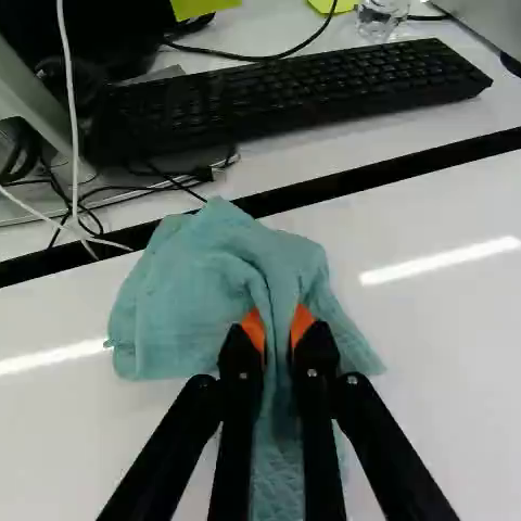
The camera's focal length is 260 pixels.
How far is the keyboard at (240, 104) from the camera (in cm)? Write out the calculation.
Real span ≈ 42.9 cm
Edge pixels: (92, 128), (476, 68)
Span in the image = √((476 − 92)² + (128 − 68)²) = 389 px
Distance = focal length × real span / span in the image = 260 × 42.9 / 389 = 28.7 cm
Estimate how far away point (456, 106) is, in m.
0.30
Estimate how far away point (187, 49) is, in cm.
38.0
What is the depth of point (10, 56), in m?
0.19
